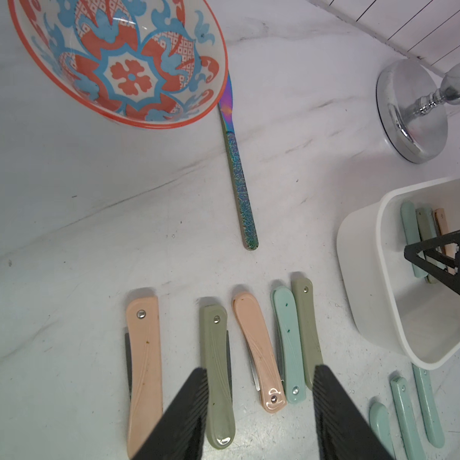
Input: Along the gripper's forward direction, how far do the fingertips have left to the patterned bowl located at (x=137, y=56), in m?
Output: roughly 0.178 meters
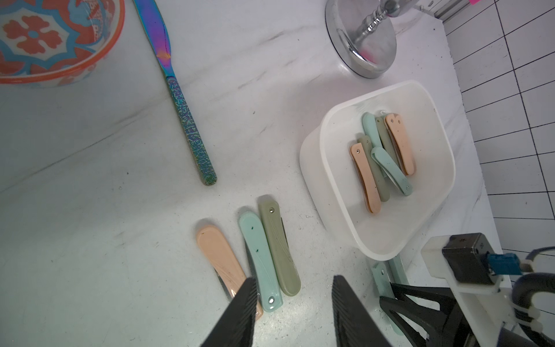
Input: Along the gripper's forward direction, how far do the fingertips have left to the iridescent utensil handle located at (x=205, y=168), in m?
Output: roughly 0.108 meters
